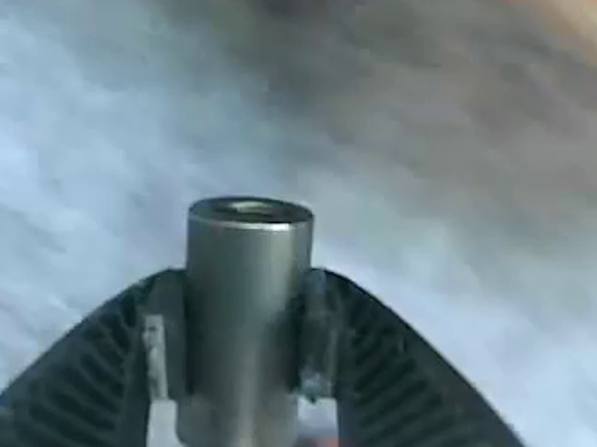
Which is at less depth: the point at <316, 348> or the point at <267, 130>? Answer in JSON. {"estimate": "point at <316, 348>"}
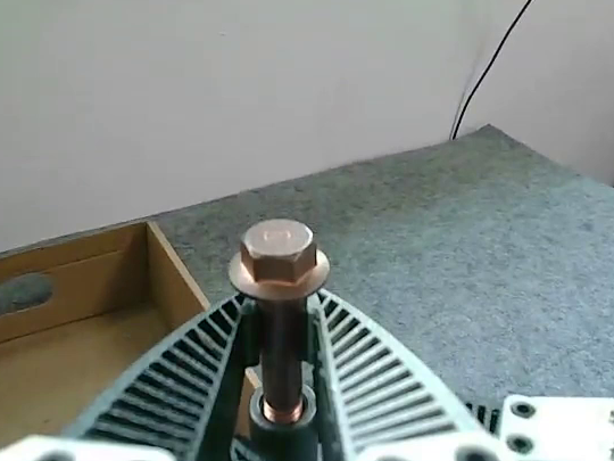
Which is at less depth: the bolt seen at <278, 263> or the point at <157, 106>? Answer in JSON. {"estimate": "bolt seen at <278, 263>"}
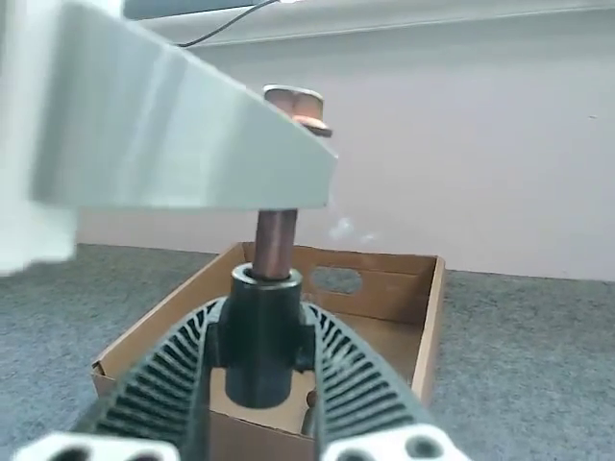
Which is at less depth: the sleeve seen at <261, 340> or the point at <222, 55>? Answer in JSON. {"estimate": "sleeve seen at <261, 340>"}
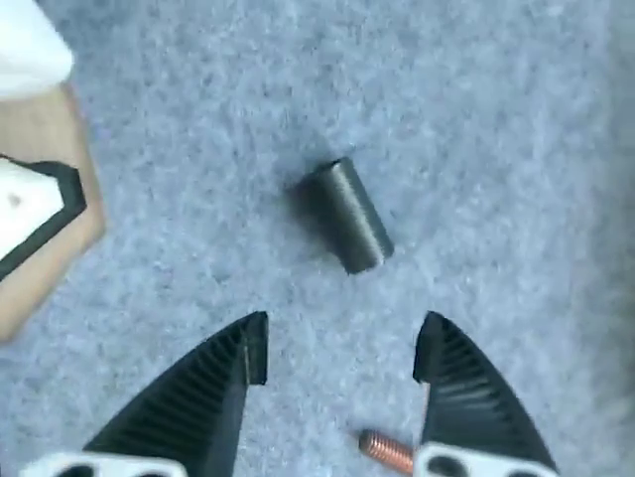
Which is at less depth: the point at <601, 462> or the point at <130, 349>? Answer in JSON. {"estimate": "point at <130, 349>"}
